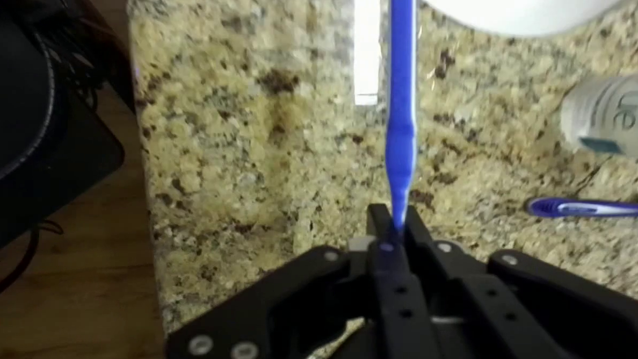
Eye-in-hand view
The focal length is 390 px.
point (237, 48) vs the toothbrush near (400, 98), which is further away
A) point (237, 48)
B) the toothbrush near (400, 98)
Answer: A) point (237, 48)
Looking at this photo, what's the depth of point (142, 176)?
A) 4142 mm
B) 2107 mm
C) 1072 mm
D) 545 mm
Answer: C) 1072 mm
From the camera's point of view, is point (401, 21) or point (625, 137) farther away?
A) point (401, 21)
B) point (625, 137)
Answer: B) point (625, 137)
What's the depth to point (174, 44)?
A) 245 mm
B) 122 mm
Answer: A) 245 mm
